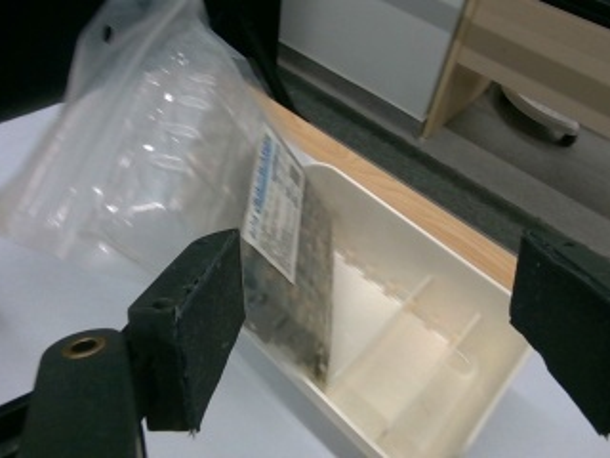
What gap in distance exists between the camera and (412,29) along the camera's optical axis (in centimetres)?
134.9

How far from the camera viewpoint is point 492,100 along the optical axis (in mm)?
1772

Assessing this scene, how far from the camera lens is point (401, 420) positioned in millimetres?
318

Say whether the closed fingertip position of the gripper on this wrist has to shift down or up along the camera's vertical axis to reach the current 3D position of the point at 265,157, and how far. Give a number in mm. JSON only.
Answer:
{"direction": "up", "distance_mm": 53}

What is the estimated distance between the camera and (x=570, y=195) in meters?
1.409

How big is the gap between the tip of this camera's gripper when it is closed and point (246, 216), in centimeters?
14.1

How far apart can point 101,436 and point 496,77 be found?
1470mm

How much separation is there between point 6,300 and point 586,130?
2030 mm

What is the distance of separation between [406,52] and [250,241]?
138.0 centimetres

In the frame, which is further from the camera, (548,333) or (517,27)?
(517,27)

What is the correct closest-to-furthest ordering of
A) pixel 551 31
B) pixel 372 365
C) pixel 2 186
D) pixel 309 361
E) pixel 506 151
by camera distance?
pixel 309 361 → pixel 372 365 → pixel 2 186 → pixel 551 31 → pixel 506 151

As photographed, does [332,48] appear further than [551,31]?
Yes

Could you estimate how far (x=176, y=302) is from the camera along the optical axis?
0.228 feet

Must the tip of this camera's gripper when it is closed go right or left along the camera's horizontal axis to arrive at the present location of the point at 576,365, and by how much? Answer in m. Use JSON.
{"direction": "right", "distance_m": 0.031}

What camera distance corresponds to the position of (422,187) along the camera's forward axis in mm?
1383

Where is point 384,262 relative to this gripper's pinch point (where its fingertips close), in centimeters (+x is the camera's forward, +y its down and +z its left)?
(26.8, 2.5, -5.5)

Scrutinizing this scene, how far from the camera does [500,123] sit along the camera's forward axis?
1.664m

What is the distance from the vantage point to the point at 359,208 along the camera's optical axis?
14.50 inches

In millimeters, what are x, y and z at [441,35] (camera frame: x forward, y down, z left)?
(1292, -623, -439)

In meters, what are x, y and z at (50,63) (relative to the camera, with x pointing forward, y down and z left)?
(1.392, -0.527, 0.807)

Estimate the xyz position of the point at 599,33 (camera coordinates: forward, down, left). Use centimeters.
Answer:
(101.9, -51.7, -77.7)

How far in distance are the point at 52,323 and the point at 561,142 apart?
1.835m

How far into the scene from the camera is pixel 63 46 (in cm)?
137.1

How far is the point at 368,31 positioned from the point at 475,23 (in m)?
0.386

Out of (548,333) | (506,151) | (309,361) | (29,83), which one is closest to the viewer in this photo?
(548,333)

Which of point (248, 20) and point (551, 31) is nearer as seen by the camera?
point (551, 31)
